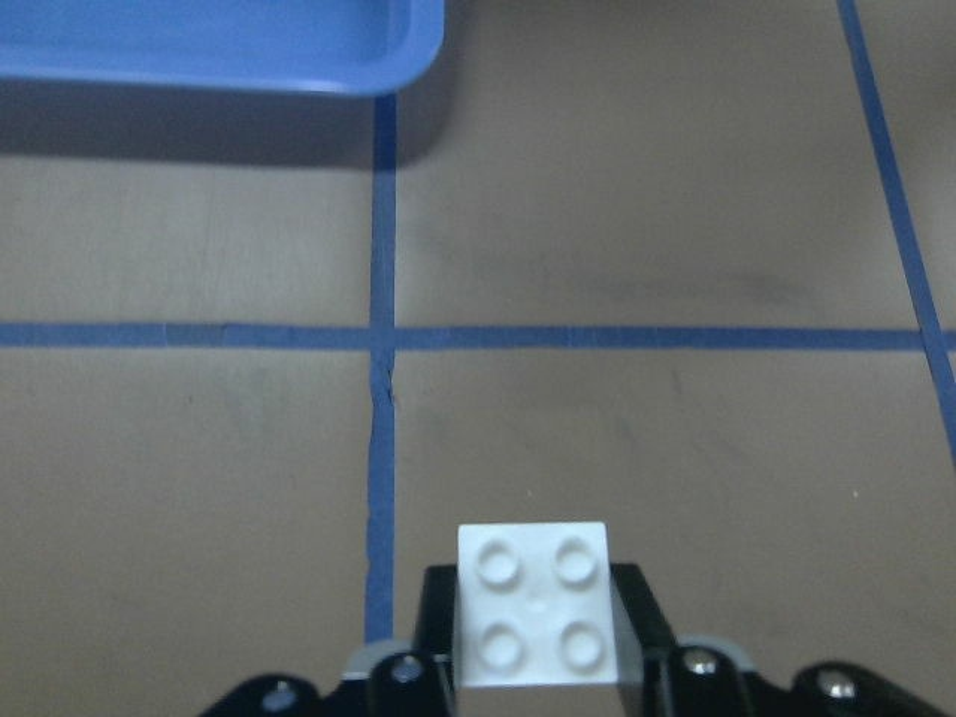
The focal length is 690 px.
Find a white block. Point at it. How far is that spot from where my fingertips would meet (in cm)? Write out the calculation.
Where the fingertips would meet: at (532, 608), depth ≈ 16.0 cm
White block: at (535, 623), depth ≈ 14.2 cm
Ahead = object depth − fingertip depth = 14.2 − 16.0 = -1.8 cm
Right of the fingertips ≈ -0.1 cm
Down from the fingertips ≈ -0.4 cm
Distance = √(ahead² + right² + down²) = √((-1.8)² + (-0.1)² + (-0.4)²) = 1.8 cm
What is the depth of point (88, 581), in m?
0.241
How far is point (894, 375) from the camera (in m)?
0.294
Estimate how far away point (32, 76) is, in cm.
26.8
